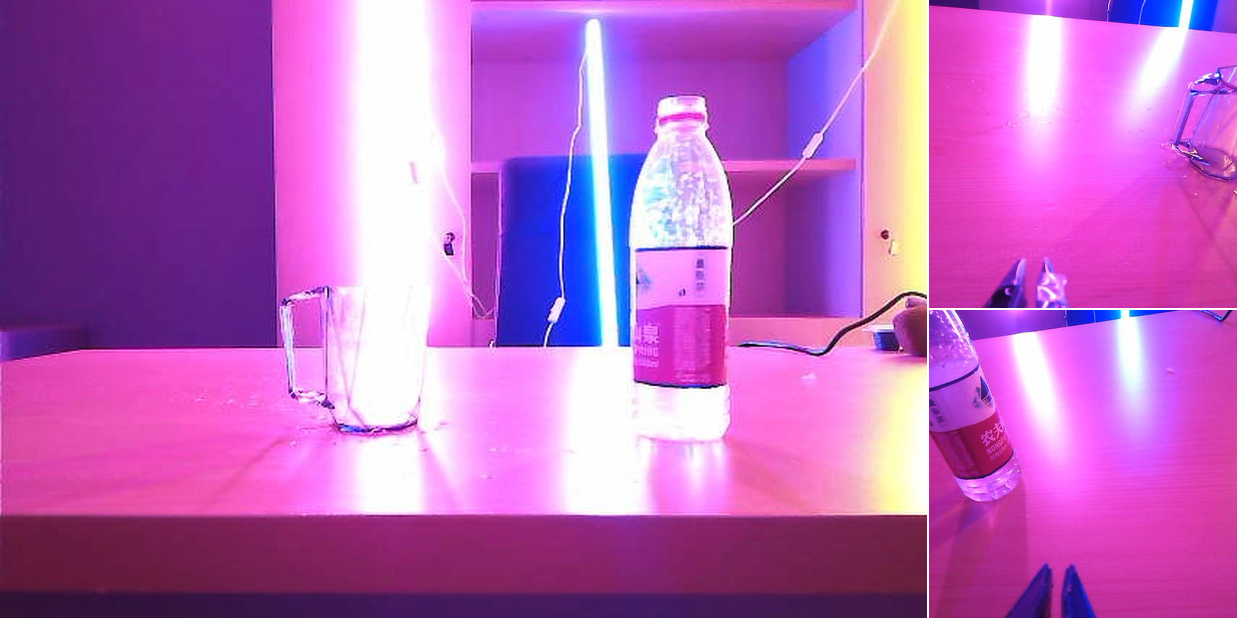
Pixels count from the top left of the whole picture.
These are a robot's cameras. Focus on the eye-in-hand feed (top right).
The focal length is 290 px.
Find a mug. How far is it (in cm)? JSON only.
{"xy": [1222, 125], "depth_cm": 29.4}
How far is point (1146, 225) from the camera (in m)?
0.27
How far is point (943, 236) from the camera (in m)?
0.24
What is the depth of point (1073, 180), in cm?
30.3
